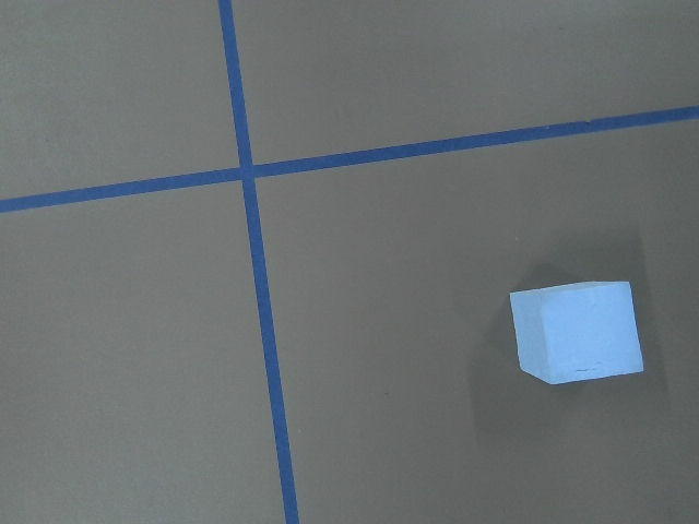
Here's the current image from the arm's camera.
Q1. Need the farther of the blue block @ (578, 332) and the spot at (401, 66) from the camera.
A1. the spot at (401, 66)

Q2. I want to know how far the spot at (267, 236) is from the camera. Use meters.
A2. 0.392 meters

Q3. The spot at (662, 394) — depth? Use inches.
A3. 15.2 inches

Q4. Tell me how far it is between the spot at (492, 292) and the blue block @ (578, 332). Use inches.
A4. 3.1 inches

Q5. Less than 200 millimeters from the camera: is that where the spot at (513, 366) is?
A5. nope

